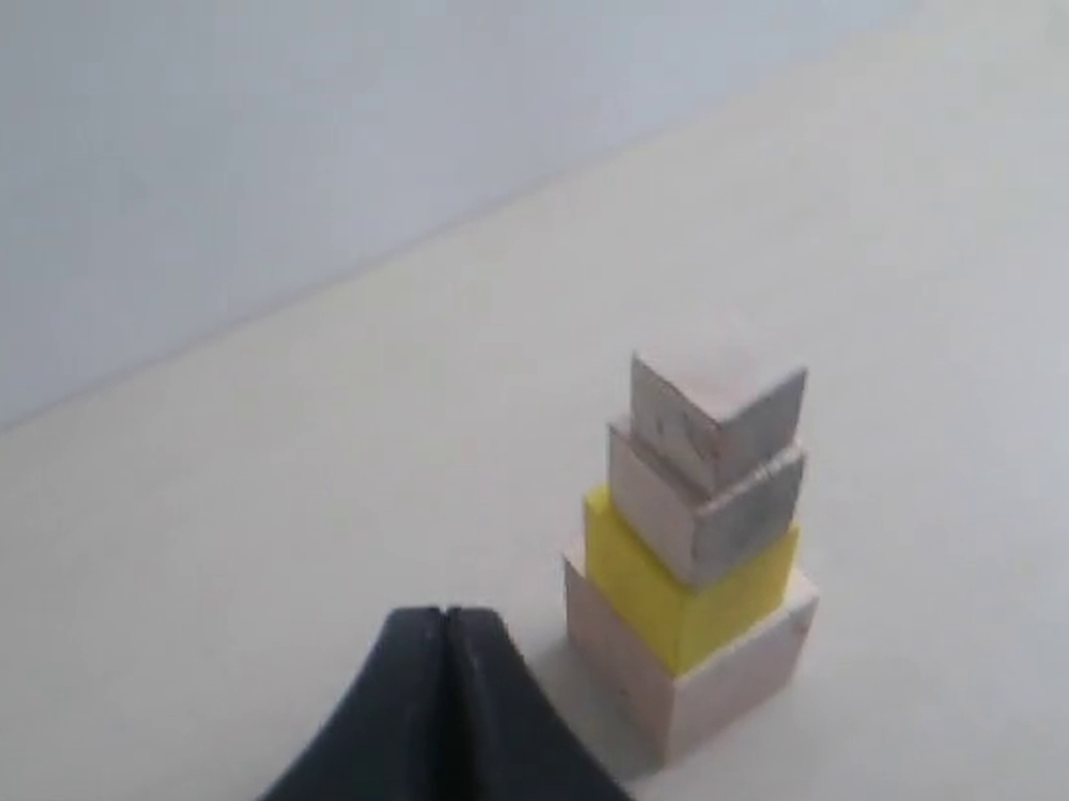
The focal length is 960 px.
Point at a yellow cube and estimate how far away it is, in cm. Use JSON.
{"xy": [682, 622], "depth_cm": 36.7}
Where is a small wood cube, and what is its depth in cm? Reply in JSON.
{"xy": [686, 710], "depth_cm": 42.4}
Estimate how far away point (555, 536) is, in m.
0.542
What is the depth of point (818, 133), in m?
0.747
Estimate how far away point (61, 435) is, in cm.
63.3
